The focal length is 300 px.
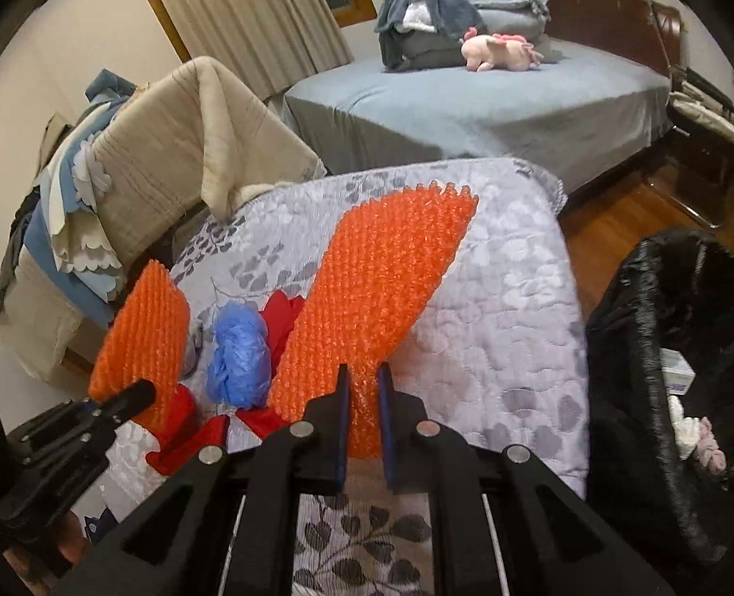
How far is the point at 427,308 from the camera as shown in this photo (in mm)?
242

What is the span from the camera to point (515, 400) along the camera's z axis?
0.17 m

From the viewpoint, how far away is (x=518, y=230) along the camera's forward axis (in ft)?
0.83

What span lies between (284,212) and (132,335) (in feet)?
0.98

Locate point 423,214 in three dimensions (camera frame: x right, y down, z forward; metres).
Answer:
(0.028, -0.041, 0.139)

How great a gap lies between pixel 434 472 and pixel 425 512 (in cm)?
13.1

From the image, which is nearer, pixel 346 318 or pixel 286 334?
pixel 346 318

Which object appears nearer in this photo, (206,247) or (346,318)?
(346,318)

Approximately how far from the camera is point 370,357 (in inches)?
4.62

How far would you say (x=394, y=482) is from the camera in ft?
0.20

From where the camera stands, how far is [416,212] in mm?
142

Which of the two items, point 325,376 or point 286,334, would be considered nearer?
point 325,376

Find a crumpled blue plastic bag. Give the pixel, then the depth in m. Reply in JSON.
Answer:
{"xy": [240, 356], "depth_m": 0.214}

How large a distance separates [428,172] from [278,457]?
1.208 feet

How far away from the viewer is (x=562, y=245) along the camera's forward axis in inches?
9.30

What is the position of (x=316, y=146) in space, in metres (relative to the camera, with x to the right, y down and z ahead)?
(-0.299, -0.897, 1.564)

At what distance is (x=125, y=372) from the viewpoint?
0.459 feet

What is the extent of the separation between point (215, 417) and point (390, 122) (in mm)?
748

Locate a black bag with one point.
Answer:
(674, 371)
